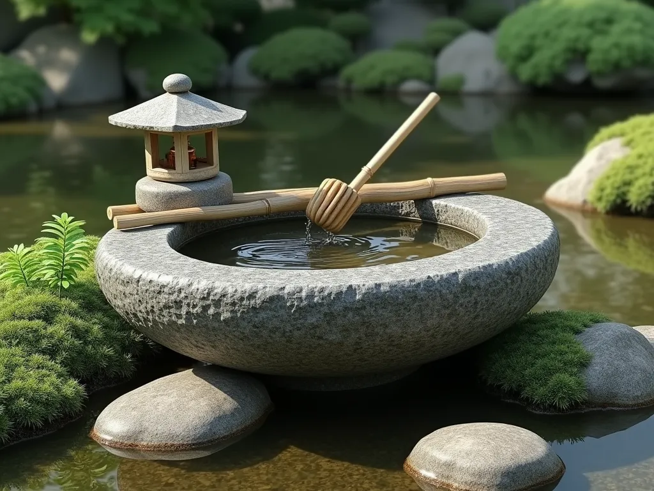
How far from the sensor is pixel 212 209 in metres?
5.35

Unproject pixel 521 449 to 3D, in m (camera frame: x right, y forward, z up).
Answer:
(0.91, 4.15, -0.95)

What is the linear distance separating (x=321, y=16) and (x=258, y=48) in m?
3.06

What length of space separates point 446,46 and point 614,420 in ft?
58.9

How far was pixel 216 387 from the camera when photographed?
4758 millimetres

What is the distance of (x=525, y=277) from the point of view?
4.74 meters

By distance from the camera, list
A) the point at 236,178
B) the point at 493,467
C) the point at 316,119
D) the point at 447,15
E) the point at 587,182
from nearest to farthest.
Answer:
the point at 493,467
the point at 587,182
the point at 236,178
the point at 316,119
the point at 447,15

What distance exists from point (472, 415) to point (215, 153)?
224cm

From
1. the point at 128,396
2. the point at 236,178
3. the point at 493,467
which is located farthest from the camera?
the point at 236,178

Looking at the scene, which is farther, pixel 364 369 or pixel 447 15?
pixel 447 15

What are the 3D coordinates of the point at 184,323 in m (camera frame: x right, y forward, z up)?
(-0.73, 4.50, -0.40)

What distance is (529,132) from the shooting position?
14.8 m

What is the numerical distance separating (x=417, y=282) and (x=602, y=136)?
639cm

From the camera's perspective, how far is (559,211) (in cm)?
955

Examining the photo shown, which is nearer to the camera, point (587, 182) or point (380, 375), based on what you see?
point (380, 375)

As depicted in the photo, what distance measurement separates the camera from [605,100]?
61.8 ft

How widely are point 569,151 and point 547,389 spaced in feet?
28.8

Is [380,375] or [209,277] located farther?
[380,375]

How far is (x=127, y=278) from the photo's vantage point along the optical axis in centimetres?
464

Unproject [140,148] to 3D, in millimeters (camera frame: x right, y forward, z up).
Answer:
(-2958, 14000, 1542)

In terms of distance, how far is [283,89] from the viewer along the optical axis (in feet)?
70.5

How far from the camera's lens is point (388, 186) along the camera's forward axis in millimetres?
5965

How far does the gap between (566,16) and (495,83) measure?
2229 mm
